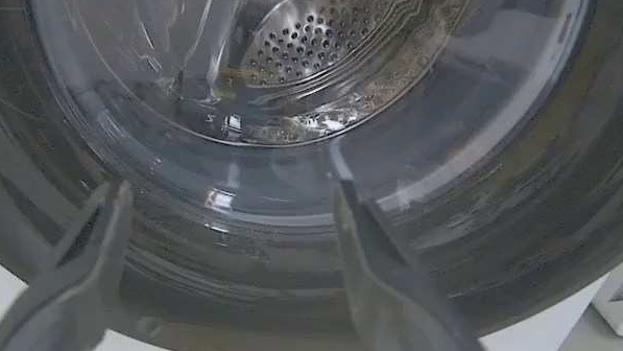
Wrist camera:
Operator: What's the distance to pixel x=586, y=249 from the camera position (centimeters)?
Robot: 35.3 cm
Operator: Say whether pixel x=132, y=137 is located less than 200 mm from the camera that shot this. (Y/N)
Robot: N
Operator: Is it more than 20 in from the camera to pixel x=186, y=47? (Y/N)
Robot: N
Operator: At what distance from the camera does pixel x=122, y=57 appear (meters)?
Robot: 0.317 m
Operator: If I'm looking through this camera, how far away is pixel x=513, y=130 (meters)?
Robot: 0.350 m
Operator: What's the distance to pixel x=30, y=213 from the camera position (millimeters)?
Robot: 296 mm
